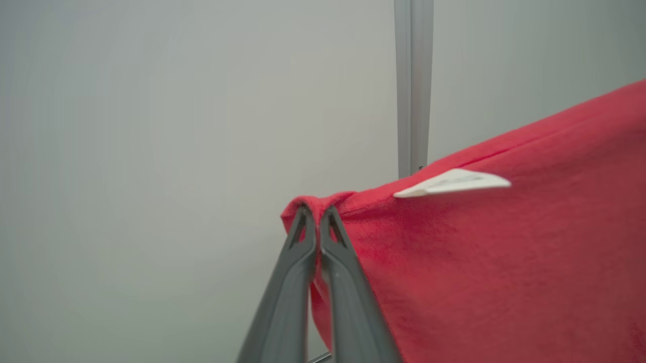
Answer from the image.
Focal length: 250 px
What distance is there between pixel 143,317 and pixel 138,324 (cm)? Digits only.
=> 1.6
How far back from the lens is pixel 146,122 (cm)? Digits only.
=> 28.6
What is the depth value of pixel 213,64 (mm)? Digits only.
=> 290
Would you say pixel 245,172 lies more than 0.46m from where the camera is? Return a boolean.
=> False
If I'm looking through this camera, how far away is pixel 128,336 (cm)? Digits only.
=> 38.7
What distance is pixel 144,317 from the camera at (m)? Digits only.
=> 0.385
